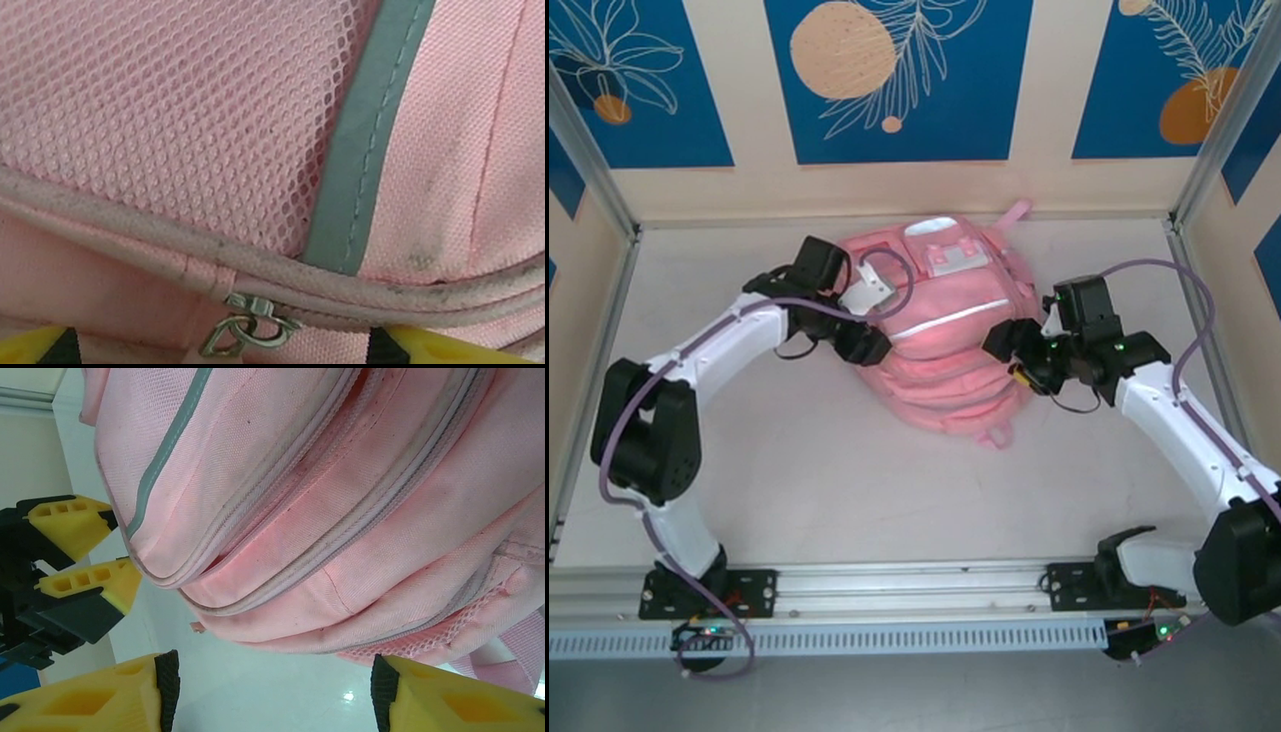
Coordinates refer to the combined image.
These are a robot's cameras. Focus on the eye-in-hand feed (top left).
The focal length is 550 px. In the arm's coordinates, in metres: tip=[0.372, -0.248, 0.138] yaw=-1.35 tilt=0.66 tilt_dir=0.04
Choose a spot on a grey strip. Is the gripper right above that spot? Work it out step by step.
Grey strip: at (387, 70)
Where the gripper would land: (224, 354)
Error right in the image ≈ 0.026 m
Error up in the image ≈ 0.046 m
Image right, in the arm's axes = (cos(yaw), sin(yaw)) = (cos(-1.35), sin(-1.35)) = (0.219, -0.976)
Image up, in the arm's axes = (-sin(yaw), cos(yaw)) = (0.976, 0.219)
Move = error right × image right + error up × image up = 0.026 × (0.219, -0.976) + 0.046 × (0.976, 0.219) = (0.051, -0.015) m
New position = tip + move = (0.372, -0.248) + (0.051, -0.015) = (0.423, -0.263) m
Distance to move = √(0.051² + (-0.015)²) = 0.053 m
Lined up (within 0.02 m)? 0.053 ≥ 0.02, so no
